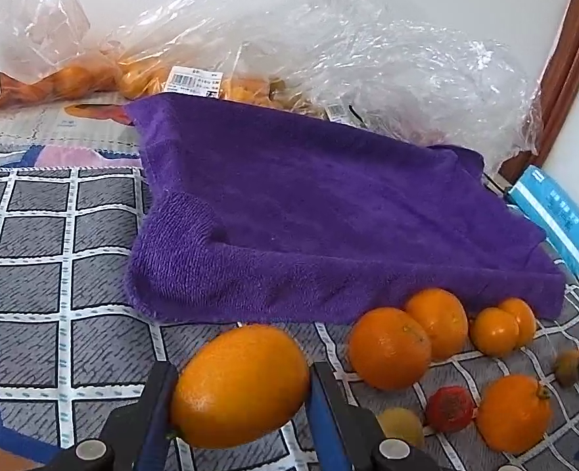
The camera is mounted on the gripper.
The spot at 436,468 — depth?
Its depth is about 0.068 m.
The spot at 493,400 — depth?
Its depth is about 0.176 m.
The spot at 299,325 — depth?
Its depth is about 0.197 m.
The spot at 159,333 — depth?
Its depth is about 0.166 m.
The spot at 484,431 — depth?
Its depth is about 0.174 m.
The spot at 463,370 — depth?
Its depth is about 0.213 m.
